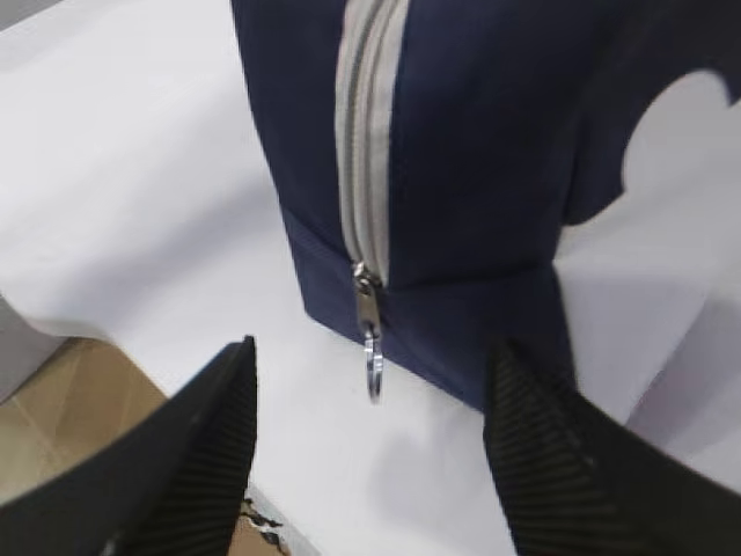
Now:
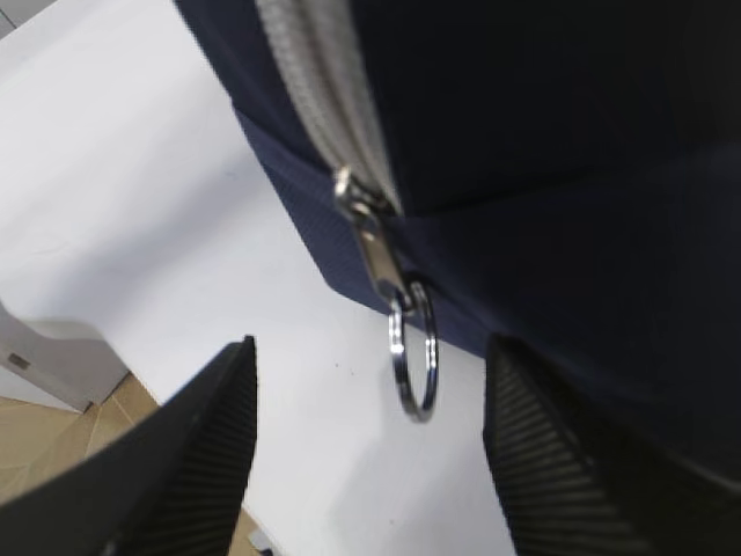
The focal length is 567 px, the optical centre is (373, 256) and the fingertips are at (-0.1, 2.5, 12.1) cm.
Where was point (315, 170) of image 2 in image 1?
[339, 256]
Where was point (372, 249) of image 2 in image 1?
[364, 302]
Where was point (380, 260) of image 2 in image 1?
[367, 308]
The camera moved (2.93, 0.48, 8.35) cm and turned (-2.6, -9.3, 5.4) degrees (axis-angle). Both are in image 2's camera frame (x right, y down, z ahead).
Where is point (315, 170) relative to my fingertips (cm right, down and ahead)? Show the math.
Match in image 1: (339, 256)
Lens distortion: small
With the camera's turn undone = (339, 256) rotated by (2.6, 9.3, -5.4) degrees = (430, 229)
Parallax in x = 430 - 315 = 115 px
Pixels from centre = 430 - 373 = 57 px
Depth = (focal length × move right - pixels from centre × move ahead) / parallax = (567 × 2.93 - 57 × 8.35) / 115 = (1661.31 - 475.95) / 115 = 1185.36 / 115 = 10.3 cm
Right of the camera = (x - centre x) × depth / focal length = (315 - 373) × 10.3 / 567 = -1.1 cm
Down from the camera = (y - centre y) × depth / focal length = (170 - 256) × 10.3 / 567 = -1.6 cm
Offset = (right, down, depth) - fingertips = (-1.1, -1.6, 10.3) - (-0.1, 2.5, 12.1) = (-1.0, -4.1, -1.8) cm
If I closed now, would that point be between the fingertips? no
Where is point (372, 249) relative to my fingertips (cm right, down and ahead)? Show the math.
Match in image 1: (364, 302)
Lens distortion: small
With the camera's turn undone = (364, 302) rotated by (2.6, 9.3, -5.4) degrees = (460, 273)
Parallax in x = 460 - 372 = 88 px
Pixels from centre = 460 - 373 = 87 px
Depth = (focal length × move right - pixels from centre × move ahead) / parallax = (567 × 2.93 - 87 × 8.35) / 88 = (1661.31 - 726.45) / 88 = 934.86 / 88 = 10.6 cm
Right of the camera = (x - centre x) × depth / focal length = (372 - 373) × 10.6 / 567 = 0.0 cm
Down from the camera = (y - centre y) × depth / focal length = (249 - 256) × 10.6 / 567 = -0.1 cm
Offset = (right, down, depth) - fingertips = (0.0, -0.1, 10.6) - (-0.1, 2.5, 12.1) = (0.1, -2.6, -1.5) cm
If I closed now, would that point be between the fingertips? no
